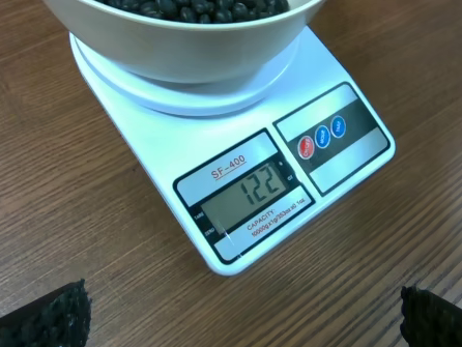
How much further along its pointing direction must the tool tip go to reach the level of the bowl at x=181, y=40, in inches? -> Around 2.8 inches to go.
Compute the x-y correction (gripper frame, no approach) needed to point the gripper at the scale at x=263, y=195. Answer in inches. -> Move 0.2 inches to the right and 0.8 inches down.
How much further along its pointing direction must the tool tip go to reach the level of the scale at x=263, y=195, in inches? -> Around 4.2 inches to go.
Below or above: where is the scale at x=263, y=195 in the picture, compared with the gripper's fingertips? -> In the picture, the scale at x=263, y=195 is above the gripper's fingertips.
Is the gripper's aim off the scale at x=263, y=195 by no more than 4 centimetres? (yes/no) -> Yes
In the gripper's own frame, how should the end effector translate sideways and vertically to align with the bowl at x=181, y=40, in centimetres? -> The sideways and vertical offset from the gripper's axis to the bowl at x=181, y=40 is 2.7 centimetres to the left and 6.5 centimetres up.
